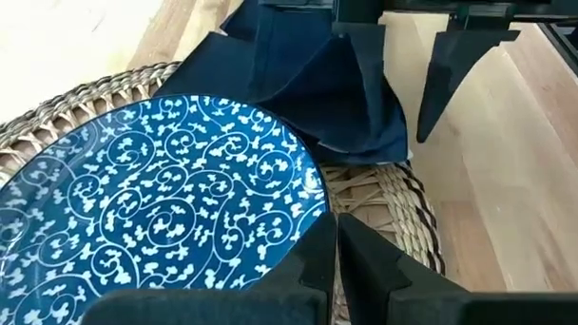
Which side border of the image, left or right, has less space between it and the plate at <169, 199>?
left
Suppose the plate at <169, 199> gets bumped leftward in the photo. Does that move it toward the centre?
no
